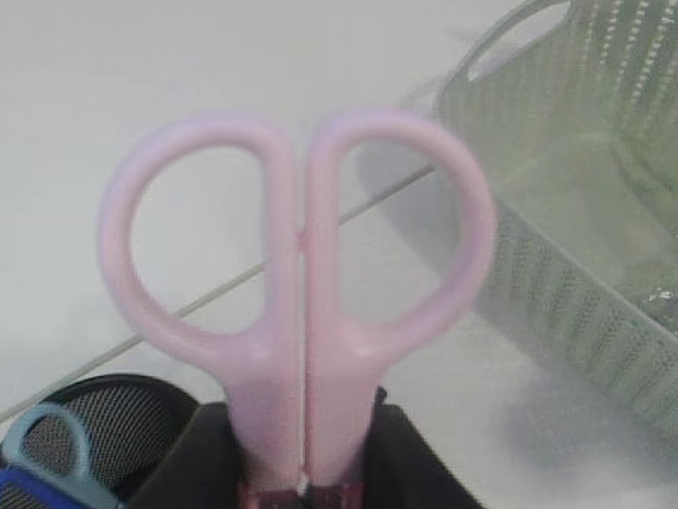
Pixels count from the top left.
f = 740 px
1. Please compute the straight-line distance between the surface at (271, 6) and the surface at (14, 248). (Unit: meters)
0.238 meters
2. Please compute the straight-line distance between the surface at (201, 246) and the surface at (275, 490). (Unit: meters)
0.310 meters
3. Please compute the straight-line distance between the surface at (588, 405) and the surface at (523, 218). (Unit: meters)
0.111 meters
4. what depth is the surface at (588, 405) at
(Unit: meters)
0.354 meters
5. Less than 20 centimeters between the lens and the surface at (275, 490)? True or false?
true
